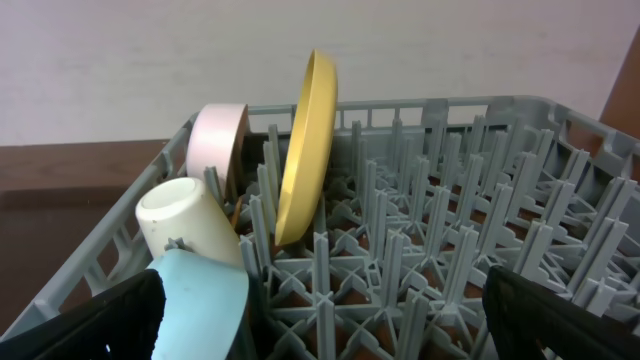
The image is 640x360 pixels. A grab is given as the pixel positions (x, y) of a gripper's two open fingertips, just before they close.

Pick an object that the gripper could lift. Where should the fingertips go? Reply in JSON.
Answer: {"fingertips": [[395, 175], [444, 195]]}

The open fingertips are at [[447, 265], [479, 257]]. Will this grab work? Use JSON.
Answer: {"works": true}

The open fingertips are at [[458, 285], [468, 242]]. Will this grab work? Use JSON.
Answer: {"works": true}

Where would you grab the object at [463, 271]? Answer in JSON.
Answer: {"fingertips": [[437, 257], [486, 272]]}

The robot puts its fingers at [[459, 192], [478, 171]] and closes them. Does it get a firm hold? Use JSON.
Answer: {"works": true}

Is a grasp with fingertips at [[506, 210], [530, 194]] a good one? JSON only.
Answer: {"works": false, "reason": "misses"}

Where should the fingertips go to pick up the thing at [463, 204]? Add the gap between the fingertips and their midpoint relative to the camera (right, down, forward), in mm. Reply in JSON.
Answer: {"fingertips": [[458, 188], [482, 175]], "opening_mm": 40, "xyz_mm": [159, 3, 334]}

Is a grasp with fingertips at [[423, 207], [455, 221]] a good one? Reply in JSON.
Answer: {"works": true}

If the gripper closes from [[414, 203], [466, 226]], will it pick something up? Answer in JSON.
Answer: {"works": true}

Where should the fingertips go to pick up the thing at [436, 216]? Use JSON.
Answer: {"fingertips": [[416, 214], [455, 226]]}

